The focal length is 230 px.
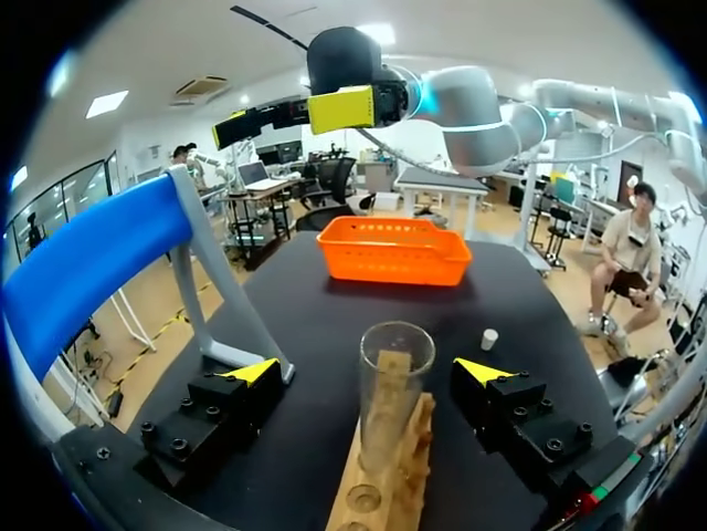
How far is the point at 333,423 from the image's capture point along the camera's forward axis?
224 mm

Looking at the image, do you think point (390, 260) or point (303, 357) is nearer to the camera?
point (303, 357)

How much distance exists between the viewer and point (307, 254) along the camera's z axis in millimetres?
578

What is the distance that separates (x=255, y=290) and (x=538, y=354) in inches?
21.00

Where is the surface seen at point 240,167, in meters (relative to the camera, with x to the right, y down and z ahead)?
(-1.158, -1.015, 1.793)

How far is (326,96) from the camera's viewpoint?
0.090 m

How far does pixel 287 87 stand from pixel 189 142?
2.307 m

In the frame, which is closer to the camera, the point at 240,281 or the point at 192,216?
the point at 192,216

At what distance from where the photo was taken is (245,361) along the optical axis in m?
0.281

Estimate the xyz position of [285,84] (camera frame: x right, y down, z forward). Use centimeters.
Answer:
(-152.1, -368.8, 318.9)

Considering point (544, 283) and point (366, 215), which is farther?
point (366, 215)

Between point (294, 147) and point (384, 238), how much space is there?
5.548 m

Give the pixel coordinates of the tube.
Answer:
(392,388)

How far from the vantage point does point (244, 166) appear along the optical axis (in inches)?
72.27

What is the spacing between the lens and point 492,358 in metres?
0.287

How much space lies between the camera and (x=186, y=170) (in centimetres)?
15.7

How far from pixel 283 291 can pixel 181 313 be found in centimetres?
178.9

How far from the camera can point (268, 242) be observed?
7.862ft
